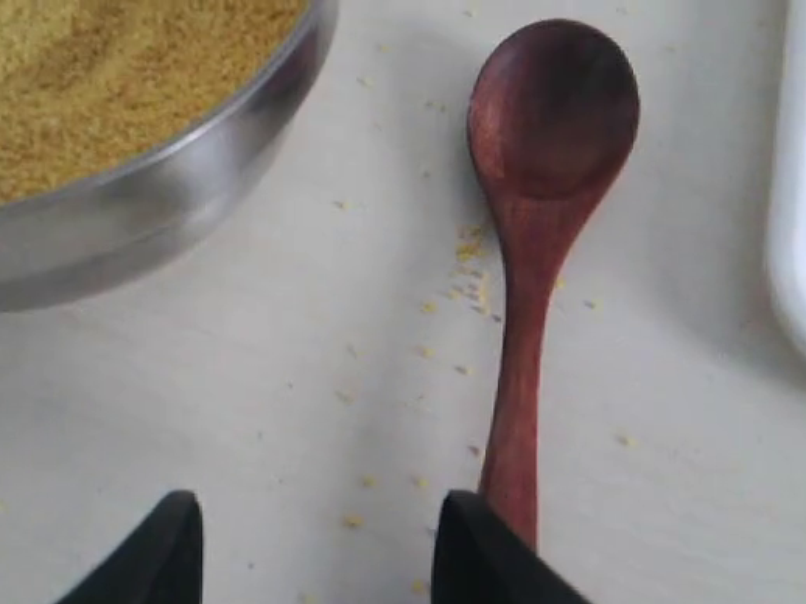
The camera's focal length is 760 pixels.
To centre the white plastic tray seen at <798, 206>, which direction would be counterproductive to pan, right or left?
left
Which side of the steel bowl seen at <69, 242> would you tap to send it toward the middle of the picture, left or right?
left
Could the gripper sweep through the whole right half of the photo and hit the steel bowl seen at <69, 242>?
no
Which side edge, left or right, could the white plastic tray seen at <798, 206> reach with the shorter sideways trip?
right
